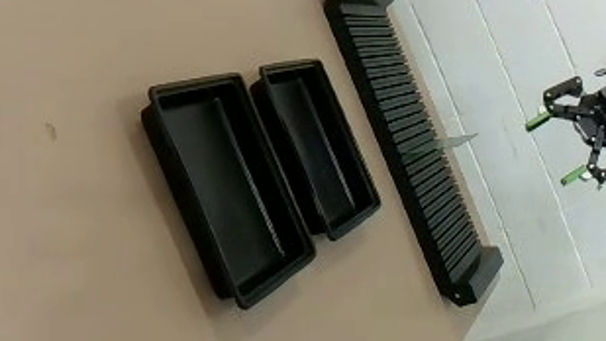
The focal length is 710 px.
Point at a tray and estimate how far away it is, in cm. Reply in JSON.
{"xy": [202, 128], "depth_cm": 62.0}
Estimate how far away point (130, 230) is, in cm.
50.3
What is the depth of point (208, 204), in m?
0.592
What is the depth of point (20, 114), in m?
0.444
